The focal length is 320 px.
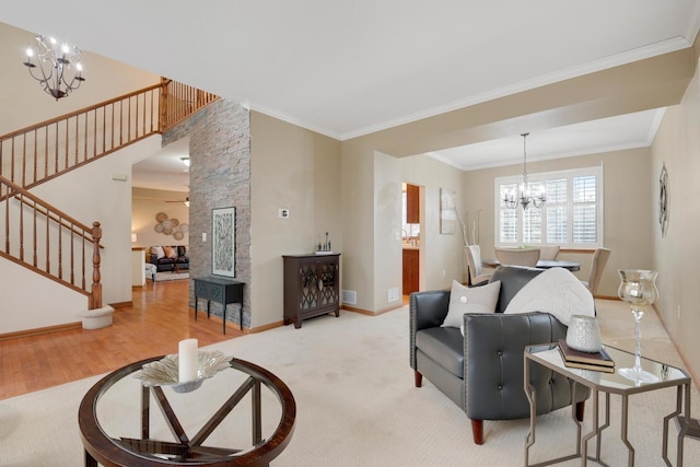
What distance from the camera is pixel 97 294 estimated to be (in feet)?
14.0

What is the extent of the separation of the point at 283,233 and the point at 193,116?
7.93 feet

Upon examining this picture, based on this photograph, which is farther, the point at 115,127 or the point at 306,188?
the point at 115,127

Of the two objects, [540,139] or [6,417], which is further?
[540,139]

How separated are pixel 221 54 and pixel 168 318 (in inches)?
138

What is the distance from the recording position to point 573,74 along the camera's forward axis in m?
2.94

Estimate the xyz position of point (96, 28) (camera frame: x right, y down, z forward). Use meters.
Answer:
(-1.87, -1.51, 2.40)

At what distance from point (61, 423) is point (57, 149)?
15.5 ft

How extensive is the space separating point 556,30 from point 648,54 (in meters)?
0.93

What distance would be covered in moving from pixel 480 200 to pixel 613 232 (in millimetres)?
2427

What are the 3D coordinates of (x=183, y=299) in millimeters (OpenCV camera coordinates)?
(-3035, 1194, 5910)

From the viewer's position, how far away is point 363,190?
15.5 ft

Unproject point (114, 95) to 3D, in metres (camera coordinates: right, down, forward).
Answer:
(-4.38, -2.56, 6.03)

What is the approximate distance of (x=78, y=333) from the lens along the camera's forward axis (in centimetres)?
386

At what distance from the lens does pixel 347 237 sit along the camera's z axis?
4914mm

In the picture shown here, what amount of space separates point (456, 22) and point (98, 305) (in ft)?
16.9

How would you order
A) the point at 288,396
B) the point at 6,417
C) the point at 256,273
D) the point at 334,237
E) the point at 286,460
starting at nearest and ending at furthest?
the point at 288,396 → the point at 286,460 → the point at 6,417 → the point at 256,273 → the point at 334,237

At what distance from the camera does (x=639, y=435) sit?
1.87 m

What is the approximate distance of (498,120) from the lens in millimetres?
3377

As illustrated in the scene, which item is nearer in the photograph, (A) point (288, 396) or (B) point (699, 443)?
(A) point (288, 396)

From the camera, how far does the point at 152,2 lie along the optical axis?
84.4 inches

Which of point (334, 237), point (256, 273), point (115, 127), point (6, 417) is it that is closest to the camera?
point (6, 417)

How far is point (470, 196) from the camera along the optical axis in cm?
744
